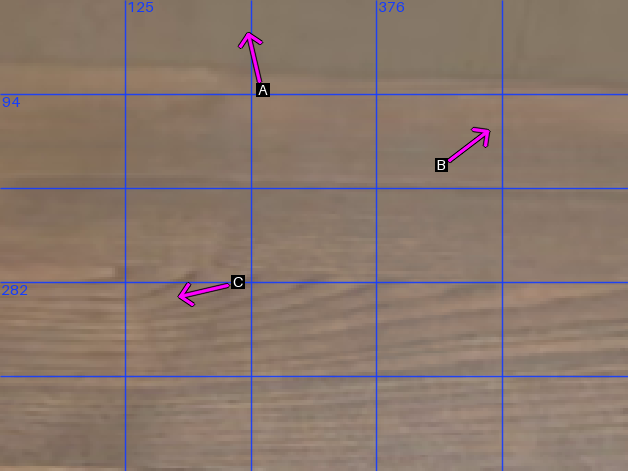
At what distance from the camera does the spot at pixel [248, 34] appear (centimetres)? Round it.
60cm.
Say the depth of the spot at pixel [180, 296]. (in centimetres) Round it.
39cm.
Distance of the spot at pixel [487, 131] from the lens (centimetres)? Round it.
54cm.
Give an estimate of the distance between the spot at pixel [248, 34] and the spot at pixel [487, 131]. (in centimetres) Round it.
19cm.
